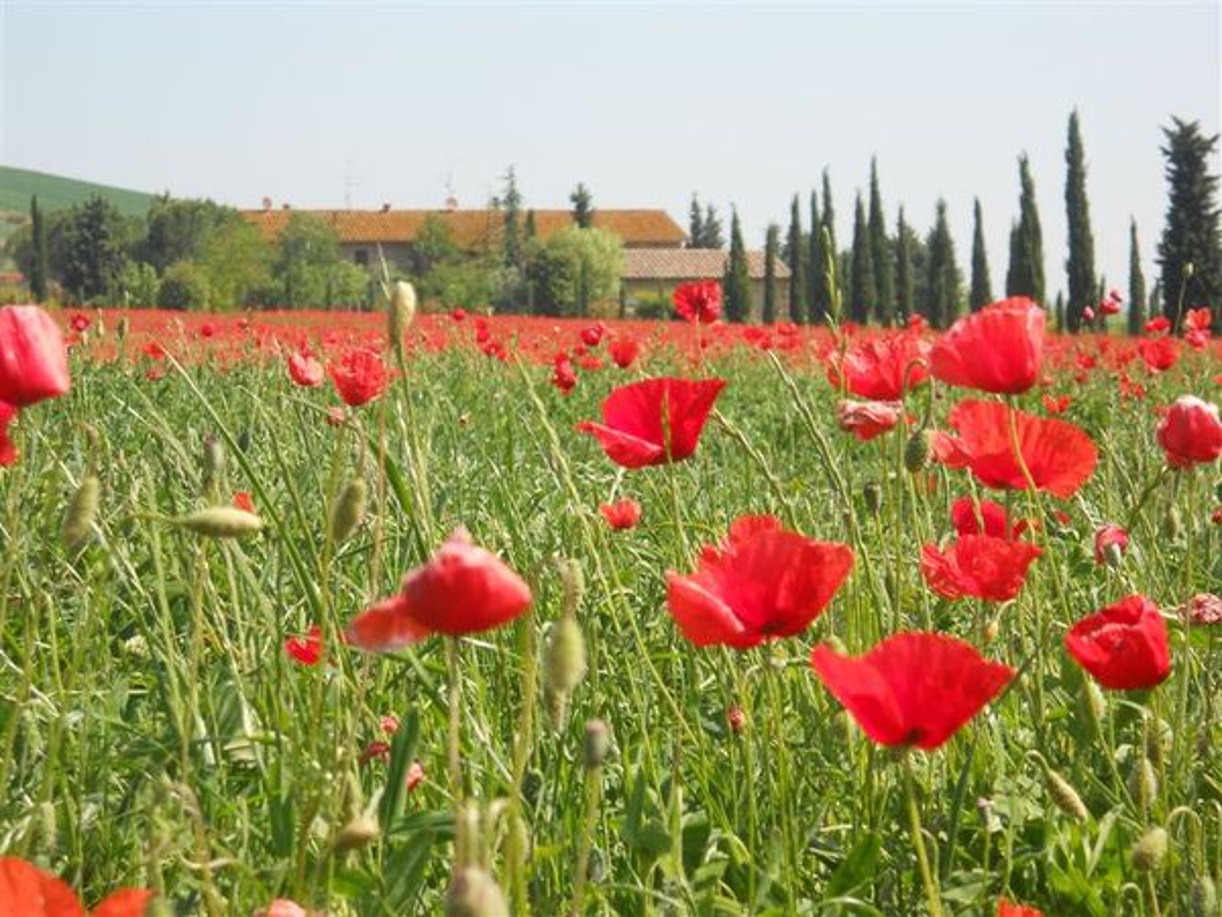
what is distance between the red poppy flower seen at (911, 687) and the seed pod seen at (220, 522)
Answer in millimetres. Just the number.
233

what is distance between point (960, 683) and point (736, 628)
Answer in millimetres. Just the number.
76

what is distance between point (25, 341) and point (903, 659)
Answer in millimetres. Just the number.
310

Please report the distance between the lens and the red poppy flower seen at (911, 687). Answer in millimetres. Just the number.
796

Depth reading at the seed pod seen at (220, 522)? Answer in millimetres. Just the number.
794

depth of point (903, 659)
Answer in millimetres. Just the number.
796

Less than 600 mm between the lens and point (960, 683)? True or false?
false

